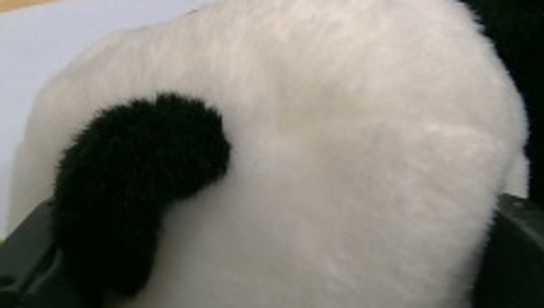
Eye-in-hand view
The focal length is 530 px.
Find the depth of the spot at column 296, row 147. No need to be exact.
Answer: 8 centimetres
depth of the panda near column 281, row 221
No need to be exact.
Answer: 8 centimetres
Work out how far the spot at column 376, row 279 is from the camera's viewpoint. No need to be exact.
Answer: 8 centimetres
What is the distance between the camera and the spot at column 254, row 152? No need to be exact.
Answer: 8 centimetres
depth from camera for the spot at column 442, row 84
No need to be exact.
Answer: 8 centimetres
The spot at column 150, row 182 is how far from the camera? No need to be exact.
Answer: 8 centimetres
